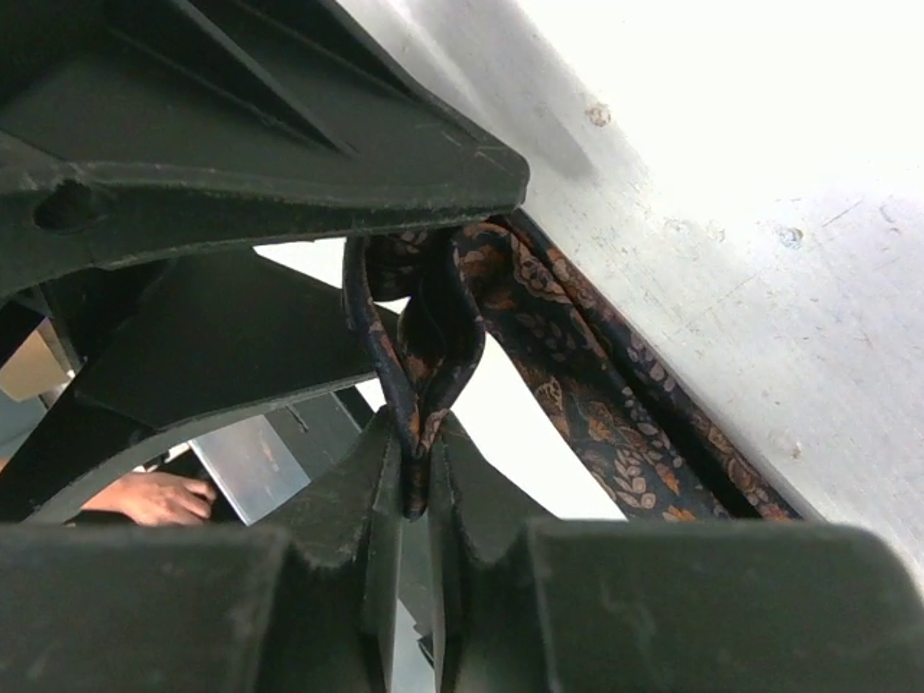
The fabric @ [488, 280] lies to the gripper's right.
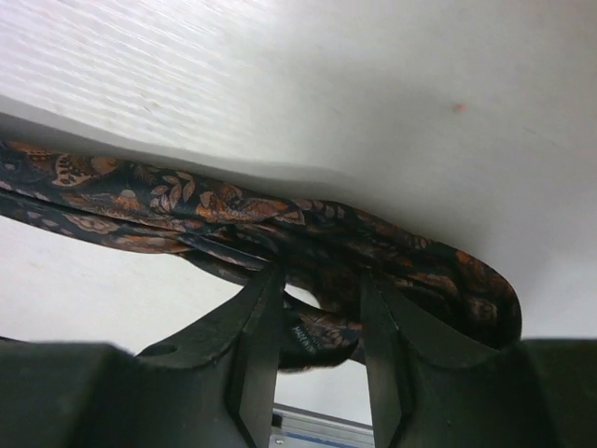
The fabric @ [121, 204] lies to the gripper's left.
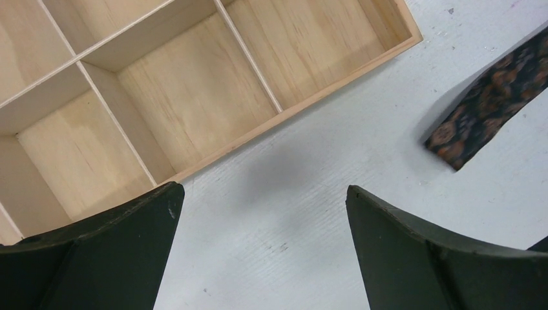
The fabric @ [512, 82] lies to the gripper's right.
